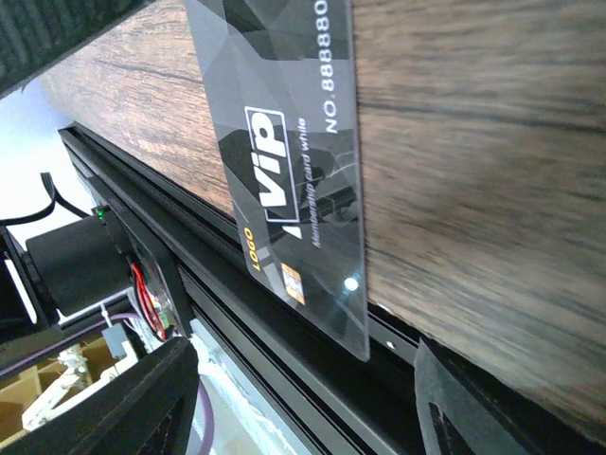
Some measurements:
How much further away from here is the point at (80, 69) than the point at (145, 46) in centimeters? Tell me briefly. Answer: Around 9.3 cm deeper.
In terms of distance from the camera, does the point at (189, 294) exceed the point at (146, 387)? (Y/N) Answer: Y.
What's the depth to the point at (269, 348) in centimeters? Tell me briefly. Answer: Close to 14.7 cm.
